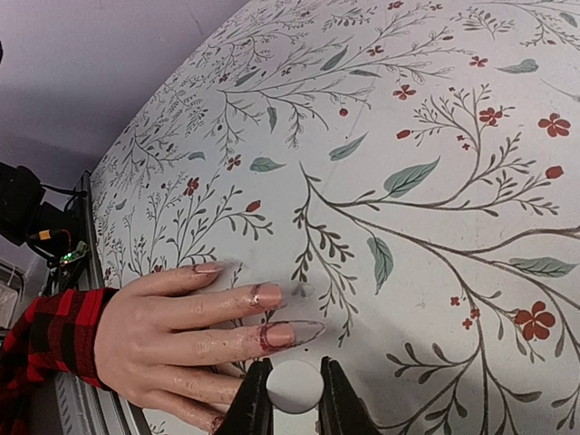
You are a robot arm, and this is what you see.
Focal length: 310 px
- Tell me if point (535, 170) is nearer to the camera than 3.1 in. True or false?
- false
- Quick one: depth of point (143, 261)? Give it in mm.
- roughly 237 mm
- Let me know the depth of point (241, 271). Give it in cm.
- roughly 17.3 cm
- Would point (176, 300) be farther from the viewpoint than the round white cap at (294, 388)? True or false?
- true
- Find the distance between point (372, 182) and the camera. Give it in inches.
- roughly 6.1 in
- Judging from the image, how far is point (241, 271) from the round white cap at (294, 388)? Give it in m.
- roughly 0.103 m
